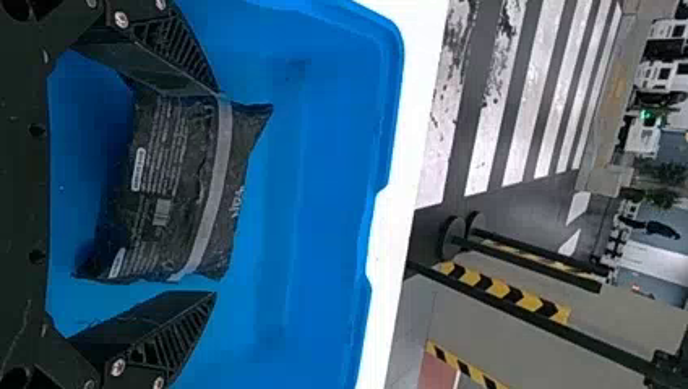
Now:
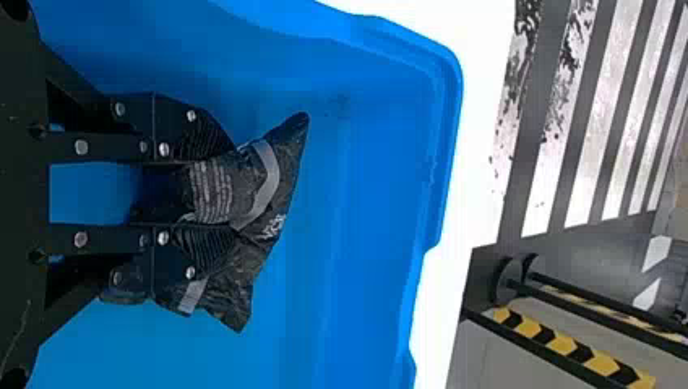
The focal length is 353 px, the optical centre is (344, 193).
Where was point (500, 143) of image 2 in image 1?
[445, 107]
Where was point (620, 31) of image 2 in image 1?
[552, 0]
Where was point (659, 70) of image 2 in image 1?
[584, 39]
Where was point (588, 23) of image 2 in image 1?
out of view
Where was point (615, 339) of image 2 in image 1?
[541, 281]
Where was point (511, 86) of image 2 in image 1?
[455, 52]
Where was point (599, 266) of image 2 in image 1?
[531, 220]
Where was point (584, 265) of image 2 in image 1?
[519, 219]
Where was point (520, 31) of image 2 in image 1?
out of view
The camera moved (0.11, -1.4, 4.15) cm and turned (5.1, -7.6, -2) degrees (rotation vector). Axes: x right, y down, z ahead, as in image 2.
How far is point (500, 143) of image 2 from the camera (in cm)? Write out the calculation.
In image 1: (445, 107)
Lens distortion: small
Without the rotation = (445, 107) rotated by (-5.1, 7.6, 2) degrees = (498, 141)
Shift in x = 498 − 500 = -2 px, too small to triangulate
Estimated depth ≈ 170.4 cm
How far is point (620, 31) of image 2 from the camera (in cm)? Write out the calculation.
In image 1: (552, 0)
Lens distortion: small
Without the rotation = (552, 0) rotated by (-5.1, 7.6, 2) degrees = (616, 32)
Shift in x = 616 − 620 = -4 px, too small to triangulate
Estimated depth ≈ 224.1 cm
